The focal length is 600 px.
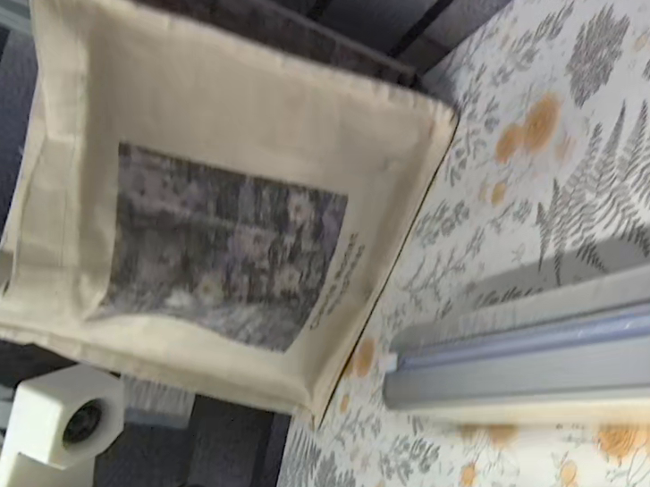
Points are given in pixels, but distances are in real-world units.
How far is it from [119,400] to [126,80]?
0.877 ft

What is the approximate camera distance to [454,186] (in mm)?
534

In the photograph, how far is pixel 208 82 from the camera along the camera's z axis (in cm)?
53.6

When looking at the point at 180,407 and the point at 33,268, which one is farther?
the point at 180,407

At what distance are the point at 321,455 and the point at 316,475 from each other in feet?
0.069

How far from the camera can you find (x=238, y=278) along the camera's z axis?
1.830 feet

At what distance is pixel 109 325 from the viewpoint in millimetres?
589

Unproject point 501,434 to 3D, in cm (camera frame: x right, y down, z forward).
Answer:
(10.8, 11.3, 36.4)

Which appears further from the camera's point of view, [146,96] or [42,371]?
[146,96]

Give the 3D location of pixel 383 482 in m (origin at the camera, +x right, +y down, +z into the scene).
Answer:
(0.046, 0.188, 0.505)

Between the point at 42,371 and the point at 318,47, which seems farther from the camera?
the point at 318,47

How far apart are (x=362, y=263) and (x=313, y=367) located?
0.139 meters

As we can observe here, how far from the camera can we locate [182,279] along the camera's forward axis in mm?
538

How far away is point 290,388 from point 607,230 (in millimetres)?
447

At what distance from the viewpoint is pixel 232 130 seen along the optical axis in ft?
1.796

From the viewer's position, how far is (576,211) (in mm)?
355

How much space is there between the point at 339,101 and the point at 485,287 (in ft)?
0.693

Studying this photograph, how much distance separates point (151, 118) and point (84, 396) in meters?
0.269

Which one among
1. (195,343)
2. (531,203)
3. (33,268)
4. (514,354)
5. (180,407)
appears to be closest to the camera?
(514,354)

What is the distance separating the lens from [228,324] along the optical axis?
598 mm

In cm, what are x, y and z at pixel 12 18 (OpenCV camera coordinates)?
(-30.2, -21.1, 83.2)

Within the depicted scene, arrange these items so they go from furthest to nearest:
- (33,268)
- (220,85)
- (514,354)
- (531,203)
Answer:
1. (220,85)
2. (33,268)
3. (531,203)
4. (514,354)

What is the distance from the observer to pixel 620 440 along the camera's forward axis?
0.265 metres
